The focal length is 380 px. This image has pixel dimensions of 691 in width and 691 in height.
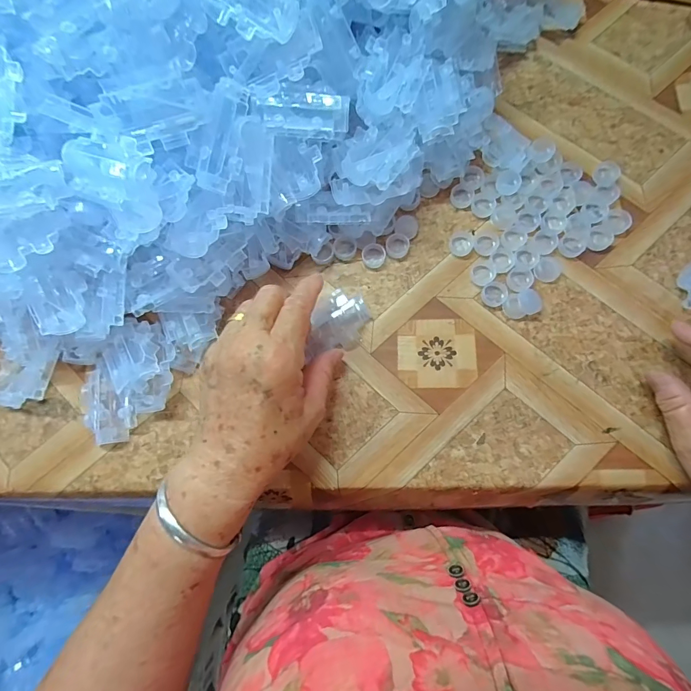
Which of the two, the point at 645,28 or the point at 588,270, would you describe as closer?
the point at 588,270

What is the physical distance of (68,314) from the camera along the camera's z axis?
0.272 metres

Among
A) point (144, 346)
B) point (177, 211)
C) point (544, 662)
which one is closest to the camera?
point (544, 662)

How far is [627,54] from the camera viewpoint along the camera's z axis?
37.5 centimetres

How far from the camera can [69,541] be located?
2.345ft

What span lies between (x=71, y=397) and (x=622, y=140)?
1.785 ft

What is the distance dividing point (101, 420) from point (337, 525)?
0.780 ft

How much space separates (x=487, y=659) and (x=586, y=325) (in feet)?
0.807

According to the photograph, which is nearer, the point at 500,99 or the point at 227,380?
the point at 227,380

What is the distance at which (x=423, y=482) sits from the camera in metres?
0.286

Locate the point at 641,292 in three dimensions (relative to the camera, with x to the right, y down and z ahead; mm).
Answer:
(247, -44, 314)

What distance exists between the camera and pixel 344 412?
30.1 cm

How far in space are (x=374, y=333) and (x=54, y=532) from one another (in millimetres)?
774

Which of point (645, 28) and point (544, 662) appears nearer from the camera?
point (544, 662)

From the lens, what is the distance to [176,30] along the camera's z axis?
24.3 centimetres

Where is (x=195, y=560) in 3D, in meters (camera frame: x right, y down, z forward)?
(-0.090, 0.130, 0.227)

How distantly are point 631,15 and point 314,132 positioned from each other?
0.385 m

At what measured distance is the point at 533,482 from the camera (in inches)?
11.03

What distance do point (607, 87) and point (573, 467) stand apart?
1.190ft

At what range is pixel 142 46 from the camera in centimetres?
23.7

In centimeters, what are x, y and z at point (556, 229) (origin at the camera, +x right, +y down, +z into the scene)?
(18.4, -10.1, 32.8)

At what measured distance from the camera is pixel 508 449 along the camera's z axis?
0.942ft

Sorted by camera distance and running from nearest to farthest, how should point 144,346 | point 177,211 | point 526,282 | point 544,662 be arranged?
point 544,662 < point 177,211 < point 144,346 < point 526,282
